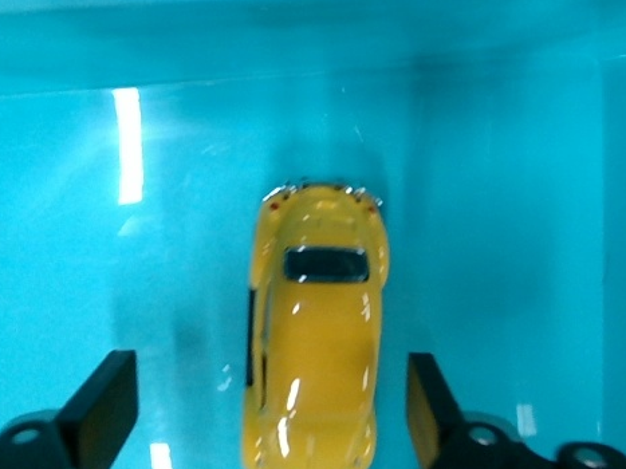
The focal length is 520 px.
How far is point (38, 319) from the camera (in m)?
0.179
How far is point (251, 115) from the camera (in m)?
0.174
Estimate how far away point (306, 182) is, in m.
0.179
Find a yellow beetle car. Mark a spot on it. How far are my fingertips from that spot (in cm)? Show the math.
Where the fingertips would meet: at (273, 368), depth ≈ 16.4 cm
Yellow beetle car: at (315, 334), depth ≈ 15.3 cm
Forward = object depth - fingertip depth = 15.3 - 16.4 = -1.1 cm
Right of the fingertips ≈ 1.3 cm
Down from the fingertips ≈ -1.4 cm
Total distance = √(forward² + right² + down²) = √((-1.1)² + 1.3² + (-1.4)²) = 2.2 cm
